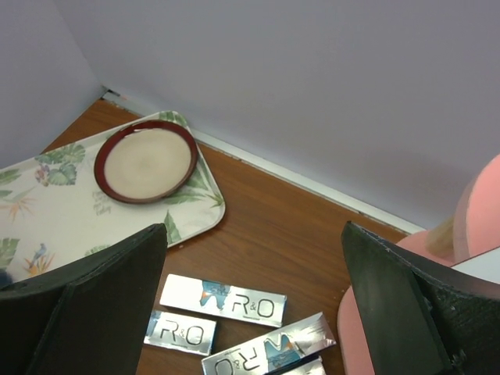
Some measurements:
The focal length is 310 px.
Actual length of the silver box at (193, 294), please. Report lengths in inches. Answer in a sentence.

At its longest, the silver box at (193, 294) measures roughly 7.3in.

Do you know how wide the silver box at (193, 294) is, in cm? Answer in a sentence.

The width of the silver box at (193, 294) is 4.5cm.

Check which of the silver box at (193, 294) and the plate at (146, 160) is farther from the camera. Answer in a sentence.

As for the silver box at (193, 294) and the plate at (146, 160), the farther away is the plate.

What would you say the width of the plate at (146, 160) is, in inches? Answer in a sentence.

The physical width of the plate at (146, 160) comes out to 7.9in.

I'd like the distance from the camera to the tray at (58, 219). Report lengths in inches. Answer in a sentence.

Relative to the camera, the tray at (58, 219) sits at a depth of 22.4in.

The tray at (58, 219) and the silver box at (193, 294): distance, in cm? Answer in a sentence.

The distance separating the tray at (58, 219) and the silver box at (193, 294) is roughly 31.1cm.

